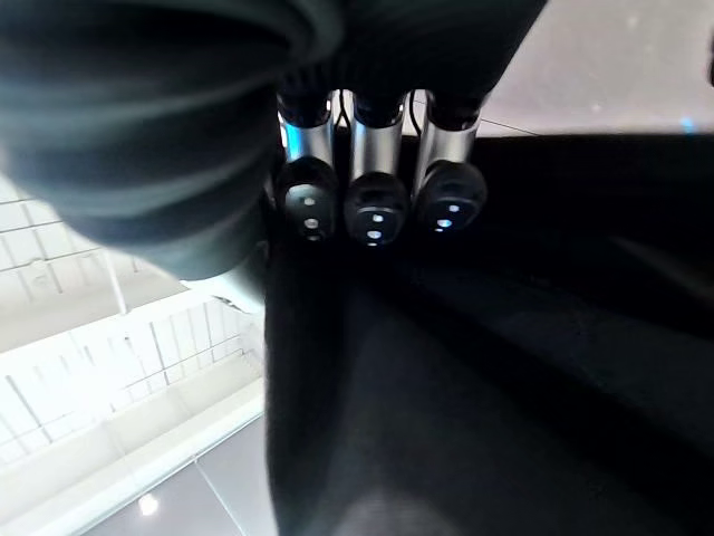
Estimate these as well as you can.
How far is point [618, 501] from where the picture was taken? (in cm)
7.7 cm
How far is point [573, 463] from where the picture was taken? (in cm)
8.3 cm
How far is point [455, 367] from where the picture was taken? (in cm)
8.5 cm
